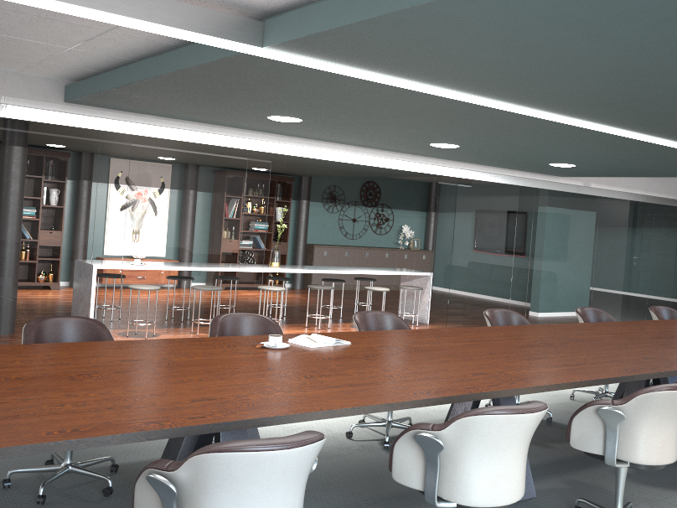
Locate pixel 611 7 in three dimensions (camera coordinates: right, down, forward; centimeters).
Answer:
(80, -72, 213)

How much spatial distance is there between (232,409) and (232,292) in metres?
4.04

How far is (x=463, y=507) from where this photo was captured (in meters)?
2.64

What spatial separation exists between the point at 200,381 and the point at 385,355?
1.10 m

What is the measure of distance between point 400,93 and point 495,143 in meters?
2.16

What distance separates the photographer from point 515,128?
192 inches

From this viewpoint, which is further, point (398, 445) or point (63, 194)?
point (63, 194)

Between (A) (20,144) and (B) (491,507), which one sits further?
(A) (20,144)

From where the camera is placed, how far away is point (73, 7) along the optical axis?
2.61 metres

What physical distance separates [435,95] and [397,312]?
7503 millimetres

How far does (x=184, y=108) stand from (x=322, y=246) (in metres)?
8.44

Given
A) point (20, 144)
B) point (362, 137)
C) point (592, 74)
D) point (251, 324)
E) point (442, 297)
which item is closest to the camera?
point (592, 74)

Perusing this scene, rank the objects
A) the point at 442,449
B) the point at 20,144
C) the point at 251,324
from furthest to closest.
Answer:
the point at 20,144, the point at 251,324, the point at 442,449

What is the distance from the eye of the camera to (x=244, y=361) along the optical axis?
3.23m

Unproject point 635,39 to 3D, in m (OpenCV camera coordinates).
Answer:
(1.00, -0.72, 2.47)

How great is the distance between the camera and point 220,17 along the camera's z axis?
294 cm

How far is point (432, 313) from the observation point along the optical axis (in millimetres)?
7861

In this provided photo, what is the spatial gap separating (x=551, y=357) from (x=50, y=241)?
12.1 feet

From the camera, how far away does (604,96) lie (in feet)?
11.5

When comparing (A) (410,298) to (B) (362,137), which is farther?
(A) (410,298)

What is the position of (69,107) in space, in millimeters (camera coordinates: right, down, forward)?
(-1966, -1068, 5441)

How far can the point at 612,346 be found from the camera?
14.6 feet

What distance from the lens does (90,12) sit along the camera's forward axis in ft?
8.68
